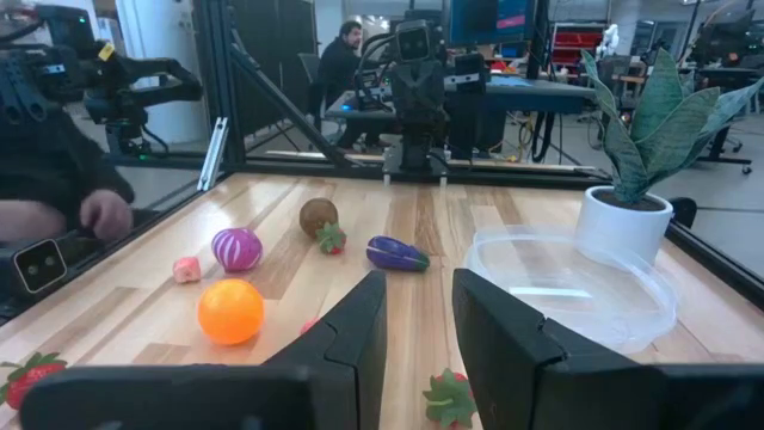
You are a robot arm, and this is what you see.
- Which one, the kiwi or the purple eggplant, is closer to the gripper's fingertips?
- the purple eggplant
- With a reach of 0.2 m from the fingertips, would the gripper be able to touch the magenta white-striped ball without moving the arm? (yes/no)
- no
